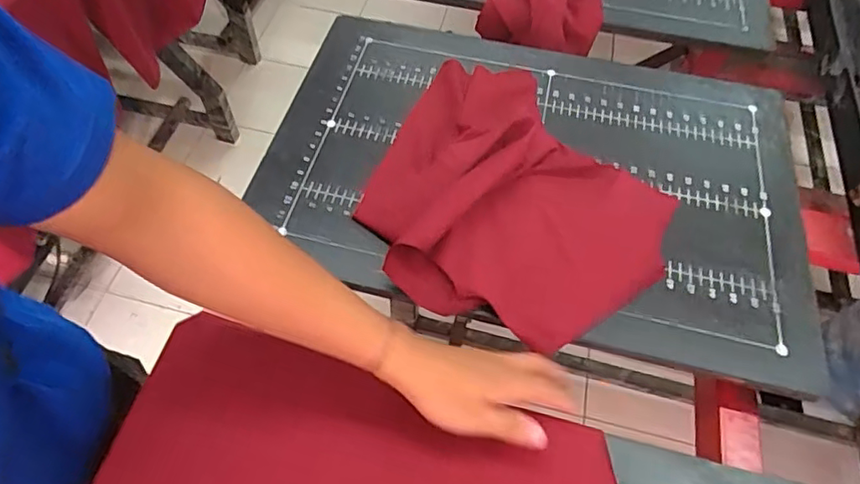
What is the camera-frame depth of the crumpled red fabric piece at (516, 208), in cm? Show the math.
Opposite edges: (411, 109), (633, 298)
True span parallel to the image plane ≈ 31.8 cm
Span in the image = √((633 − 411)² + (298 − 109)²) = 292 px
Focal length ≈ 580 px
Depth = focal length × true span ÷ span in the image = 580 × 31.8 ÷ 292 = 63.2 cm
